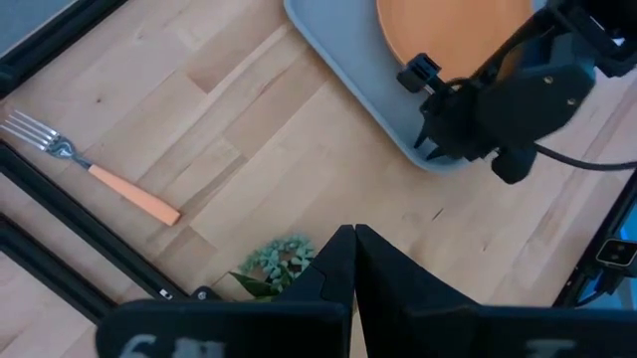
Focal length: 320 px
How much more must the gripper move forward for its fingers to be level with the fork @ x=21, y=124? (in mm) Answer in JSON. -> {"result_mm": 253}
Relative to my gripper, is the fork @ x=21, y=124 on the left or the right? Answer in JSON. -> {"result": "left"}
